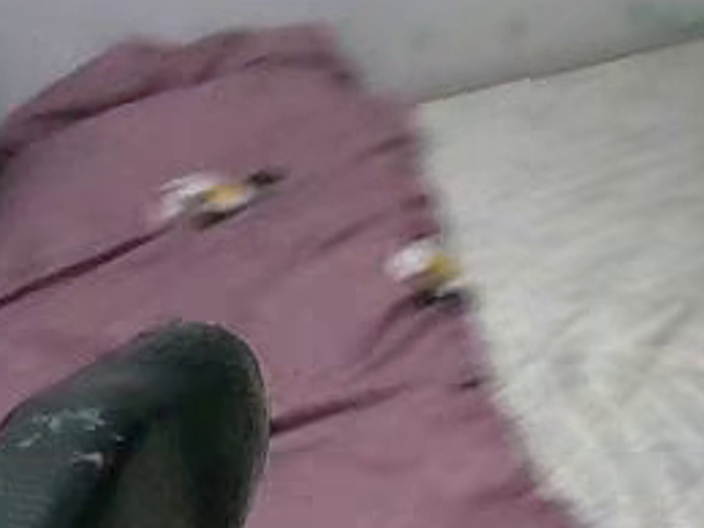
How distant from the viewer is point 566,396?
2.580 feet

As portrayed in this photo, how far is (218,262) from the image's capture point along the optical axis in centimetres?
103.7

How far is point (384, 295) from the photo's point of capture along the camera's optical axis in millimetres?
918

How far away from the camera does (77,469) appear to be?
73 millimetres

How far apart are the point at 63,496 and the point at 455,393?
72.3 cm

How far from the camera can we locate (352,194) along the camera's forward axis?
111.5 centimetres

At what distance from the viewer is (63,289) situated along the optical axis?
3.471 ft

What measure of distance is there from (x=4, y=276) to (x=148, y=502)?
1055 mm

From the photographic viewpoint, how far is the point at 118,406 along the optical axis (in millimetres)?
80

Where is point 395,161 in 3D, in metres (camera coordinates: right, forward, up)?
(0.048, 1.170, 0.106)

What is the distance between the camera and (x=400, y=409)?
77.6 cm

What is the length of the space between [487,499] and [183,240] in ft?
1.70

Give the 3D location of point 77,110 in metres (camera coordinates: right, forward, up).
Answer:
(-0.300, 1.321, 0.171)

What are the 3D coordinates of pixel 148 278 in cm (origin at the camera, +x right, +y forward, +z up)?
(-17.8, 104.0, -1.4)

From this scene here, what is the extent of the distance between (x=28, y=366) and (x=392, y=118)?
1.616 ft

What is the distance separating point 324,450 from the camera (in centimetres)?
75.4

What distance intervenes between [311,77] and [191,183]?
21.3 centimetres
